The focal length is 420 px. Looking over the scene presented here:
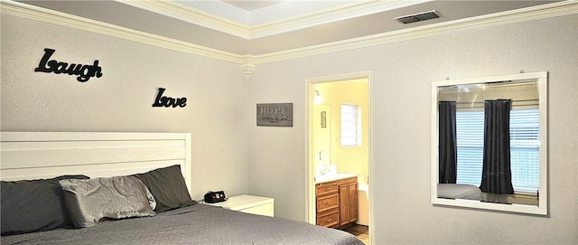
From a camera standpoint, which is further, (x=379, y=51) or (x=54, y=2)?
(x=379, y=51)

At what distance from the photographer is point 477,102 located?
3.30 metres

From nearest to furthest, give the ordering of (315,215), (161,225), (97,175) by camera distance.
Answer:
(161,225), (97,175), (315,215)

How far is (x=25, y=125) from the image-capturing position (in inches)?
118

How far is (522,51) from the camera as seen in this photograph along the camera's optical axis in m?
3.11

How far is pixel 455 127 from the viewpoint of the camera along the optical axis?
3.40 meters

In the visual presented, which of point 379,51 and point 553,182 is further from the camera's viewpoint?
point 379,51

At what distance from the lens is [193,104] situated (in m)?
4.22

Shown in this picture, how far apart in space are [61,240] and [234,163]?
2.39 m

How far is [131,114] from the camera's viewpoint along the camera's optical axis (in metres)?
3.67

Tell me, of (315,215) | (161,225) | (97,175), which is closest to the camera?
(161,225)

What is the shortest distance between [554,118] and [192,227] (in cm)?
264

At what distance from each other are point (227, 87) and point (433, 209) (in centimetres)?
245

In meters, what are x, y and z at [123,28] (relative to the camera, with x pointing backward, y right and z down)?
(-3.54, -1.40, -0.80)

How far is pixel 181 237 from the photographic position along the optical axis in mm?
2510

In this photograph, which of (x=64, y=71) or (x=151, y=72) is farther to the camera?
(x=151, y=72)

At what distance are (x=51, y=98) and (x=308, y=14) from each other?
2094mm

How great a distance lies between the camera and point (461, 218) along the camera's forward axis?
337cm

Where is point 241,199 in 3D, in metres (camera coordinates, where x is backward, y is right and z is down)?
(-4.45, -0.51, 0.82)

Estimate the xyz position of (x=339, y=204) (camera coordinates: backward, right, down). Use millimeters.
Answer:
(-5195, 624, 1023)

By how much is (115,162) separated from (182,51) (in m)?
1.28

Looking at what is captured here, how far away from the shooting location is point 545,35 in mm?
3023

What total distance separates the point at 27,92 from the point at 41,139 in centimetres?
36
